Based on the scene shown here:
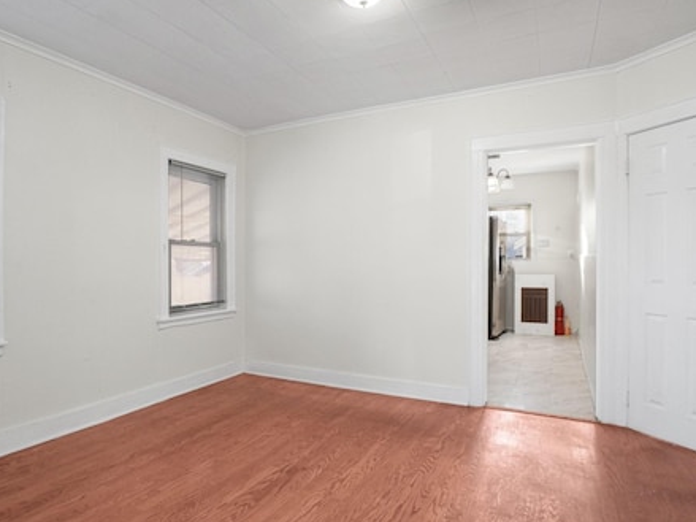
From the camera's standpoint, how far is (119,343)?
3.54 m

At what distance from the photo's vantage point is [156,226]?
3.91 m

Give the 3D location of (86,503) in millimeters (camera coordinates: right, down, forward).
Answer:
(-1366, 1266, 2227)

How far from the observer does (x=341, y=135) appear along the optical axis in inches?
182

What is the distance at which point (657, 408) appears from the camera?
11.3ft

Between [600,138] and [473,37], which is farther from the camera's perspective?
[600,138]

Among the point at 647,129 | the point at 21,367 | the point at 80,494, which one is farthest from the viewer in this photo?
the point at 647,129

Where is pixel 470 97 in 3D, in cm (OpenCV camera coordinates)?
(103, -141, 410)

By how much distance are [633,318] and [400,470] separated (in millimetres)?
2106

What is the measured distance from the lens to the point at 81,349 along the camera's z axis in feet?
10.6

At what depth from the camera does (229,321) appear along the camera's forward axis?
4.81m

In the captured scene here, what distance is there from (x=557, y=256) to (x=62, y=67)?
7.94 m

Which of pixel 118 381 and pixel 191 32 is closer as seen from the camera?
pixel 191 32

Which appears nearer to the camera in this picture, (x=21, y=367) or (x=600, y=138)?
(x=21, y=367)

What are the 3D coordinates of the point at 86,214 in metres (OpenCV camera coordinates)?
(-2.00, -0.35, 3.29)

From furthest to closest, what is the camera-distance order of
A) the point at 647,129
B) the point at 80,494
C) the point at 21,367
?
the point at 647,129 → the point at 21,367 → the point at 80,494

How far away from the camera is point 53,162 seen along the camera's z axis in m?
3.04

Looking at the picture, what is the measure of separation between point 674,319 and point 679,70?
1.67 m

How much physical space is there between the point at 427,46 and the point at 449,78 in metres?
0.63

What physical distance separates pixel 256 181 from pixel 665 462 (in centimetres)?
417

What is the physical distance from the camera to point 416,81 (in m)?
3.83

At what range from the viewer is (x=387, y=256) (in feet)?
14.5

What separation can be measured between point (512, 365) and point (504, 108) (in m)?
3.10
